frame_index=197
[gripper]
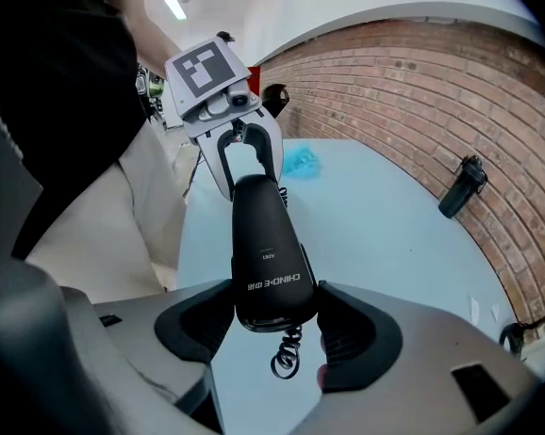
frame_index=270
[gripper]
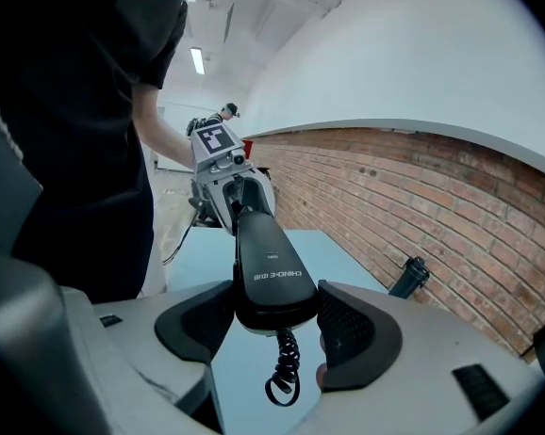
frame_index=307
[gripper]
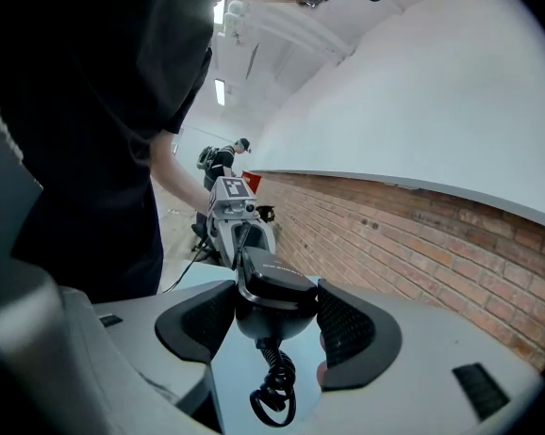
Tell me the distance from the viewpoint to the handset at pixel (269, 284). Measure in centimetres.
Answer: 9.9cm
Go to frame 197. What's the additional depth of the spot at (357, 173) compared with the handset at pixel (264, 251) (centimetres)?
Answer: 28.4cm
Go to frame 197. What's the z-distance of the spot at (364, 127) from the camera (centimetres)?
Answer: 57.7cm
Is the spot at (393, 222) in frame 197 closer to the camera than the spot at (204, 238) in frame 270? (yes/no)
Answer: Yes
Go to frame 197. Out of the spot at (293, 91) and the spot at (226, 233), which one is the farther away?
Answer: The spot at (293, 91)
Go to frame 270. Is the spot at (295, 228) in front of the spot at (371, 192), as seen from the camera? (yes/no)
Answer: No
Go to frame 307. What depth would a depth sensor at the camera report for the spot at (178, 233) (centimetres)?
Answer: 207.9cm
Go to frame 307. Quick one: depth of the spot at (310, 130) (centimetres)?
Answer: 120.6cm
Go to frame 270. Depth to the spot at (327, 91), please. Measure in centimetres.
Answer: 67.3cm
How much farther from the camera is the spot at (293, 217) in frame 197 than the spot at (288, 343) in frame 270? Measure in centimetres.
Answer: 18.5cm
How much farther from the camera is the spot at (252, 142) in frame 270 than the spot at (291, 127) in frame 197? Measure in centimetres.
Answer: 74.7cm
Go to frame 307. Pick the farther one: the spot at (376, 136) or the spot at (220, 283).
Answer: The spot at (376, 136)
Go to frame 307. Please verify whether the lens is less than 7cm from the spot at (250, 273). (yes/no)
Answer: No
